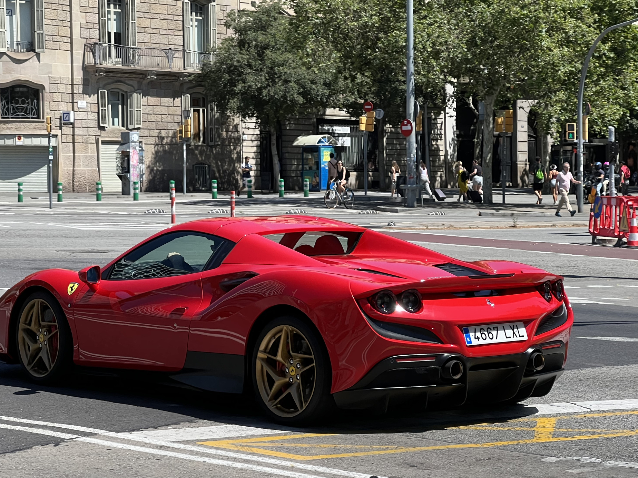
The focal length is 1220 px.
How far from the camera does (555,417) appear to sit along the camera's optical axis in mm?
7541

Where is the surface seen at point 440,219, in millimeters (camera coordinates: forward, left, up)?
(37833, -3754, 615)

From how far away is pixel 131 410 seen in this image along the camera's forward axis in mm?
7585

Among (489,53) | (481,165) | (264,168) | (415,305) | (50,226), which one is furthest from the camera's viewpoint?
(264,168)

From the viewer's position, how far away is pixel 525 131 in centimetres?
7145

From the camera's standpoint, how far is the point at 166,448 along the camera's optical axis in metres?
6.44

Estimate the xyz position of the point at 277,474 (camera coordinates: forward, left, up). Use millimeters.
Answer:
(5861, 201, -1133)

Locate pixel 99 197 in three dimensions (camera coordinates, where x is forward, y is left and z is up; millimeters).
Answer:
(46392, 8355, 1575)

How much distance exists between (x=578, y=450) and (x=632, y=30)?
156 ft

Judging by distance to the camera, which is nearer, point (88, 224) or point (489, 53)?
point (88, 224)

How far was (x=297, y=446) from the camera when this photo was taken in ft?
21.5

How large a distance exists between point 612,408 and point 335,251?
2047mm

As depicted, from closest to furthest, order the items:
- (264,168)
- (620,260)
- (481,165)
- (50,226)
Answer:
(620,260), (50,226), (481,165), (264,168)

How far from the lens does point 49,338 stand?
8.49 meters

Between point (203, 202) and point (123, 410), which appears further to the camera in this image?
point (203, 202)

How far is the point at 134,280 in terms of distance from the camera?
810 centimetres

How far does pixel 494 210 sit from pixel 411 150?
3550 millimetres

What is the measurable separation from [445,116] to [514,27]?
25.5 m

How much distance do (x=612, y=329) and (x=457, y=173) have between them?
148 feet

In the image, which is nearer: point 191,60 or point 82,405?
point 82,405

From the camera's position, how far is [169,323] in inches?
301

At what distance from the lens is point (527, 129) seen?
7290cm

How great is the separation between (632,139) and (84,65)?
33.2 meters
